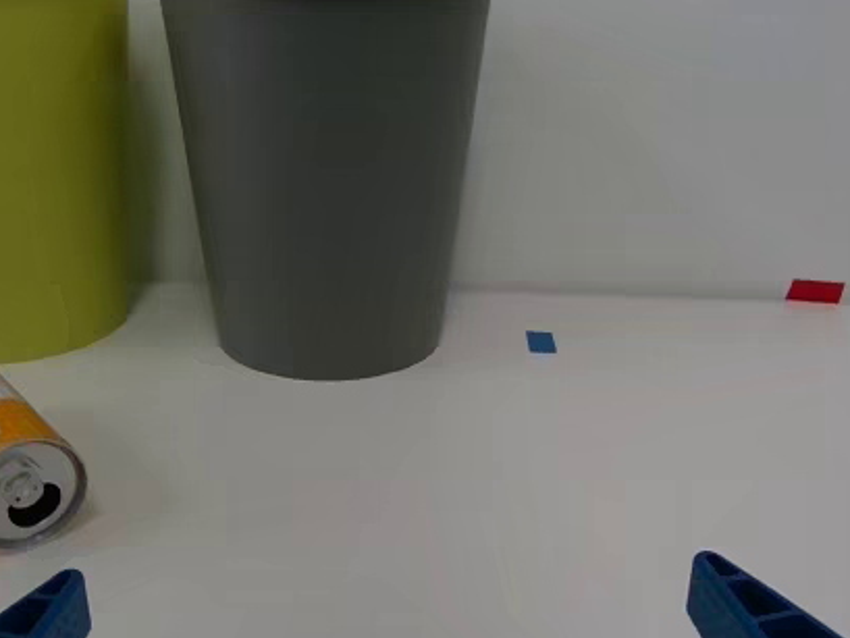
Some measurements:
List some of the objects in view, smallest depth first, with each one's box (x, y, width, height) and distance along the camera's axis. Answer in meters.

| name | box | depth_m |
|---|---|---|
| blue tape piece | [526, 330, 31, 25] | 0.576 |
| red tape piece | [786, 278, 60, 25] | 0.672 |

